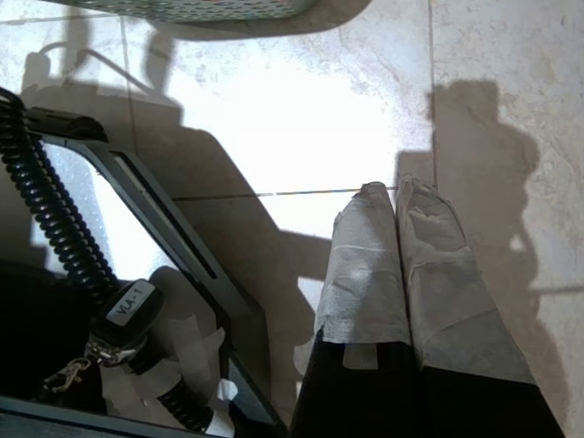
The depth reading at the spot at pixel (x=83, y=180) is 39.8 cm.
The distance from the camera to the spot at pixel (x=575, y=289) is 59.8 cm.
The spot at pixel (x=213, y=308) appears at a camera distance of 42.2 cm.
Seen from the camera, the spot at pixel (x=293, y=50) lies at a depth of 59.4 cm.
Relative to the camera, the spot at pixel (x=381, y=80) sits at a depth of 58.9 cm.
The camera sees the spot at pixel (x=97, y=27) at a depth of 61.5 cm.
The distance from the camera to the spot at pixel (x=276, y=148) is 61.5 cm.
